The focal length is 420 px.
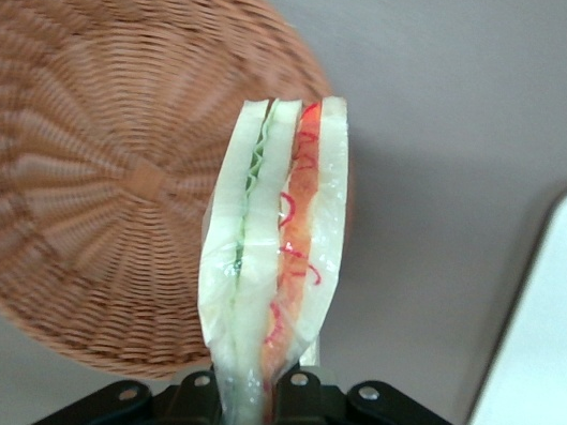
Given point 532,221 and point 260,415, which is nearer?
point 260,415

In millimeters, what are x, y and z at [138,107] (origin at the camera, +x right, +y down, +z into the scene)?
(-104, -75, 300)

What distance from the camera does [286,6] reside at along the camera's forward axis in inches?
11.11

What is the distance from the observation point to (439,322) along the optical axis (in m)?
0.34

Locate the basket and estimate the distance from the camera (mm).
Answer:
(89, 188), 323 mm

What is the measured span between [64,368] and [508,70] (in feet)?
1.47

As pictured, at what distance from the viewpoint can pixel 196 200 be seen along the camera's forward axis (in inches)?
12.39

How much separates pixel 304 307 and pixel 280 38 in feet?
0.55

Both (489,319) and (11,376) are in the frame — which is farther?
(11,376)

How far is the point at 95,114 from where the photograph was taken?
305mm

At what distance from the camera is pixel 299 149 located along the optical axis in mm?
150

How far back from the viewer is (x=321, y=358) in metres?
0.36

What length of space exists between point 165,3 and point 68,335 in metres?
0.25

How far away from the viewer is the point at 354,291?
339 mm

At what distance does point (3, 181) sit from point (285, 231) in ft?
0.94

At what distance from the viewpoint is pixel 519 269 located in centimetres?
31.9

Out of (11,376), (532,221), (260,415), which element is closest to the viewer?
(260,415)

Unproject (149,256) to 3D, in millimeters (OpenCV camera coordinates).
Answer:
(-107, 35, 333)
